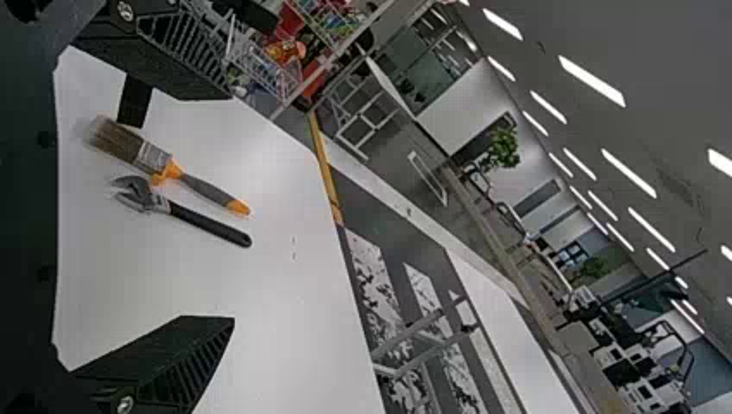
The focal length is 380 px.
Ranking point x=575, y=138 and point x=584, y=56 by depth, the farther comes out as point x=575, y=138.
Seen from the camera, of point x=335, y=138 and point x=437, y=301 the further one is point x=335, y=138.
Along the camera's viewing axis, point x=691, y=95 is 3.31 m out.
The estimated depth of point x=639, y=185 from the camera is 5.97 m.
